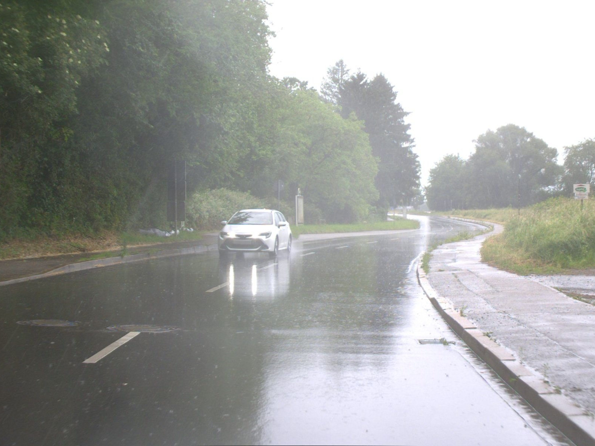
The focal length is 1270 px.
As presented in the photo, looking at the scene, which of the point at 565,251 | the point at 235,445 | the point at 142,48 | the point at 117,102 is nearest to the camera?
the point at 235,445

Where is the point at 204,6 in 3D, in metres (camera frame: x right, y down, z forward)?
(-2.95, -6.79, 40.25)

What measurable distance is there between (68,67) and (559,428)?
2074cm

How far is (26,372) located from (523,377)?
22.7m

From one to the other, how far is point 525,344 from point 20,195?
2025cm

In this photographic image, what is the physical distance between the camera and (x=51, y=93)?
90.1 feet

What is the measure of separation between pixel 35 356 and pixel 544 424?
23917 millimetres

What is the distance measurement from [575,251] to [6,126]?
42.7ft

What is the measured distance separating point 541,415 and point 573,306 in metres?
8.34

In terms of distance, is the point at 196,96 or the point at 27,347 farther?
the point at 196,96

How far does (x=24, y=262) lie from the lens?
2787cm

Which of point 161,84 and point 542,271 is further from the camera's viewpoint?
point 161,84

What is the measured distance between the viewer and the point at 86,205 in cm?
3708

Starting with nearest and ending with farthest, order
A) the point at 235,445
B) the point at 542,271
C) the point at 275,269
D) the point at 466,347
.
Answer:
the point at 235,445 < the point at 466,347 < the point at 542,271 < the point at 275,269

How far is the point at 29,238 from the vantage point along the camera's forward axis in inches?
1287

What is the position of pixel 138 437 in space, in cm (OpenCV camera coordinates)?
(-102, 137, 819)

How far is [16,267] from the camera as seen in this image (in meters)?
26.8

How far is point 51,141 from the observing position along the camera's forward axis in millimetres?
31311

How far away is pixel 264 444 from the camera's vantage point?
8.11 m

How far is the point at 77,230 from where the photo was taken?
36.1 metres

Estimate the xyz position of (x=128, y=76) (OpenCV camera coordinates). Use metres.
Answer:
(-4.55, -3.93, 34.27)

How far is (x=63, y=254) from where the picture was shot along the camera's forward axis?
32648 millimetres

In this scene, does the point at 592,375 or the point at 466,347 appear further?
the point at 466,347
